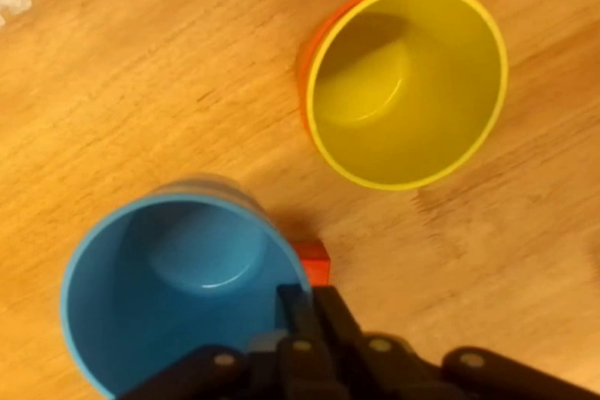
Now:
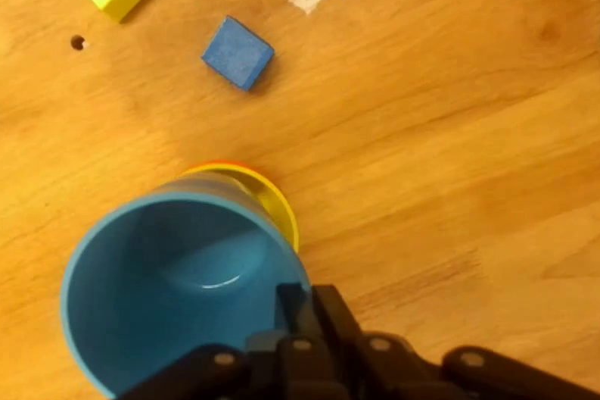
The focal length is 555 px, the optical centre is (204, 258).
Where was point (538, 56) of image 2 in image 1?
out of view
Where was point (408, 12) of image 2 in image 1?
out of view
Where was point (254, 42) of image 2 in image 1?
out of view
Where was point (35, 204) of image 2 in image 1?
[108, 98]
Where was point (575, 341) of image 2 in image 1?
out of view
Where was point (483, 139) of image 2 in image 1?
out of view
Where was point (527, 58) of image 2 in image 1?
out of view
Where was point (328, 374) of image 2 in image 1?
on the gripper
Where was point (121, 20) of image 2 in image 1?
out of view
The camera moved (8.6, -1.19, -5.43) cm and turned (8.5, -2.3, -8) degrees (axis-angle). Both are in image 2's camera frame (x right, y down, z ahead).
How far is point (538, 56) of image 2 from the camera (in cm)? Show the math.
In image 1: out of view, so can't triangulate
Depth by eye ≈ 33.2 cm
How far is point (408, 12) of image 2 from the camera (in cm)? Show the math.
In image 1: out of view, so can't triangulate
Depth by eye ≈ 33.3 cm
